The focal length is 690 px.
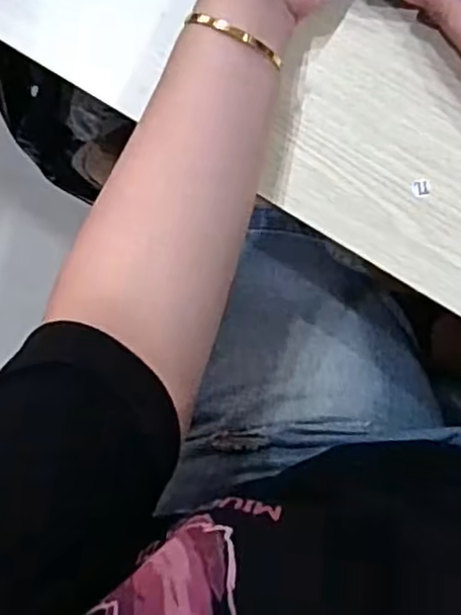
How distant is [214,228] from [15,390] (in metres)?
0.125

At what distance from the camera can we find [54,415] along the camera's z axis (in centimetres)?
34.0

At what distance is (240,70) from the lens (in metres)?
0.356

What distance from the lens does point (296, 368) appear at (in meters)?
0.500

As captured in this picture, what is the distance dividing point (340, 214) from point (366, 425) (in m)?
0.166

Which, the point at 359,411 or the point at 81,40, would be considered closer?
the point at 81,40

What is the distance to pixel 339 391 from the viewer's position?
497 mm

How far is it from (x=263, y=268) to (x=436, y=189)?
0.562 feet

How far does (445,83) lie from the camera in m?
0.384

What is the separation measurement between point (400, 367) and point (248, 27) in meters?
0.285

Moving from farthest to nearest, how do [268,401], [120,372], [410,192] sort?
[268,401]
[410,192]
[120,372]

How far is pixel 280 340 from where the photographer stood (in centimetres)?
51.0

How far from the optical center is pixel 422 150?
0.392 m

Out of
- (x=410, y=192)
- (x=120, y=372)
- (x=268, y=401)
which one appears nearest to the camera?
(x=120, y=372)

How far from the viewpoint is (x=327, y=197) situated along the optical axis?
1.320ft

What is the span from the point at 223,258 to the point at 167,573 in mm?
176

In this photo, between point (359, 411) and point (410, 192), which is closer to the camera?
point (410, 192)

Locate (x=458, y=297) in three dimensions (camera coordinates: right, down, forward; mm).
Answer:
(134, -6, 396)

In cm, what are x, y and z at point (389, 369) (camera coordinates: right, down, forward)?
(12.0, 4.6, 51.8)

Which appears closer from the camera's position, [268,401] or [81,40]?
[81,40]

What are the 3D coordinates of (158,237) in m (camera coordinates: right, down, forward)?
(-0.036, -0.036, 0.347)

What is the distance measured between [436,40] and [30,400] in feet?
0.962

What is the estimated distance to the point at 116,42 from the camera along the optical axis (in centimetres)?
41.3
